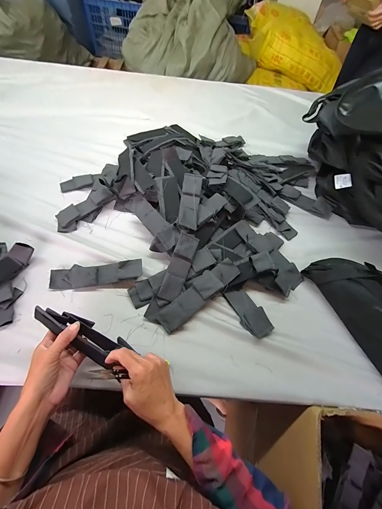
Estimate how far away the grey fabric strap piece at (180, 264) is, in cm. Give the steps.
Edges: (189, 234), (161, 306)
Real size ~ 16.7 cm
Apparent size = sqrt((189 - 161)**2 + (306 - 234)**2) = 77 px
Focal length ~ 240 px
Distance from the camera = focal length * real size / apparent size = 240 * 16.7 / 77 = 52.1 cm
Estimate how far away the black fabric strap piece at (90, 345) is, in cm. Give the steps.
Edges: (35, 307), (131, 349)
Real size ~ 17.8 cm
Apparent size = sqrt((131 - 35)**2 + (349 - 307)**2) = 105 px
Distance from the camera = focal length * real size / apparent size = 240 * 17.8 / 105 = 40.7 cm
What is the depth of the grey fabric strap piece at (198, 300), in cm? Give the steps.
Edges: (162, 326), (233, 263)
Real size ~ 19.7 cm
Apparent size = sqrt((233 - 162)**2 + (326 - 263)**2) = 95 px
Distance from the camera = focal length * real size / apparent size = 240 * 19.7 / 95 = 49.8 cm
